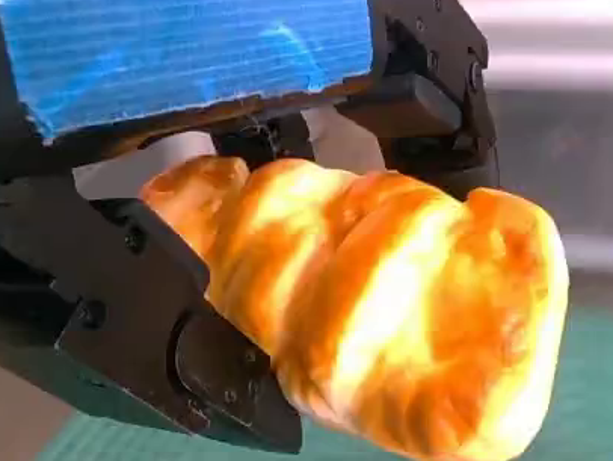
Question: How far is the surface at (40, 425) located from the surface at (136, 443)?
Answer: About 2.3 in.

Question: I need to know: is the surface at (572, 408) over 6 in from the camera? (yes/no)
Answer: Yes.

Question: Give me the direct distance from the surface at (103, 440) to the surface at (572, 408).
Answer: About 9.9 in.

